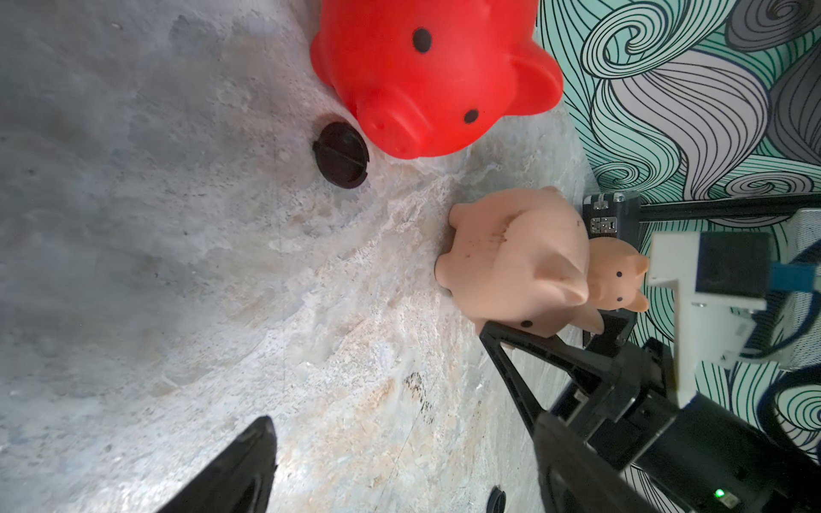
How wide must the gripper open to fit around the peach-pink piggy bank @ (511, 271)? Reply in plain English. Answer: The width of the peach-pink piggy bank @ (511, 271) is 11.1 centimeters.
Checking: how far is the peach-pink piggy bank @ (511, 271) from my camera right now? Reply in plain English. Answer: From the viewpoint of this photo, the peach-pink piggy bank @ (511, 271) is 20.3 centimeters away.
